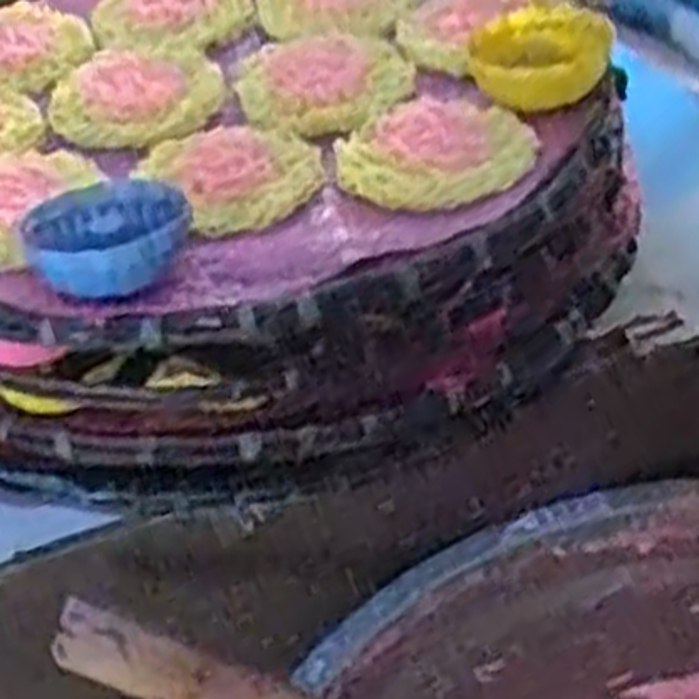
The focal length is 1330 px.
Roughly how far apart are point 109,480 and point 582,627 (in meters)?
0.24

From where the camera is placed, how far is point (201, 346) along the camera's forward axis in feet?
1.56

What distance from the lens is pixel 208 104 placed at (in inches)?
23.27

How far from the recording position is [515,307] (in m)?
0.53

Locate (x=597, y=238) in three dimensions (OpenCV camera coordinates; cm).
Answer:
(10.2, -4.5, 55.5)

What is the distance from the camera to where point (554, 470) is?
0.60m

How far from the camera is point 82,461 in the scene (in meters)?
0.52

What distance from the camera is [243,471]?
513 millimetres

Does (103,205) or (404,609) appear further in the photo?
(404,609)

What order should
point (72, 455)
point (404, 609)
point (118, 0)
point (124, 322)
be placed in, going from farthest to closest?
1. point (118, 0)
2. point (404, 609)
3. point (72, 455)
4. point (124, 322)

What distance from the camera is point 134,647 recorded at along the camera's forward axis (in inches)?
19.76

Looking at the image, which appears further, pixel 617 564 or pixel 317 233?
pixel 617 564

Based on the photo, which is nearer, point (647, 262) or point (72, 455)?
point (72, 455)

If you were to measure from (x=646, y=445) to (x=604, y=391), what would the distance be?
0.04 meters

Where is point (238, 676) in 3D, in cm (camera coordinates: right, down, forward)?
(-4.3, 12.7, 51.5)

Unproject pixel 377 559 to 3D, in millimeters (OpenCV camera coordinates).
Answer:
(12, 91, 576)

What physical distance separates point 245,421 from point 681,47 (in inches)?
30.40

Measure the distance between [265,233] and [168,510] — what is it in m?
0.11

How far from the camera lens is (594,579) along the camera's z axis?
24.11 inches

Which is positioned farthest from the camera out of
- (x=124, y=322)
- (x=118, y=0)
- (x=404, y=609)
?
(x=118, y=0)

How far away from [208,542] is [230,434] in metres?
0.05

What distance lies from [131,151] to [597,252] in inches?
7.87

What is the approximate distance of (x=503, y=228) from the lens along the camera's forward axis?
49.1 centimetres
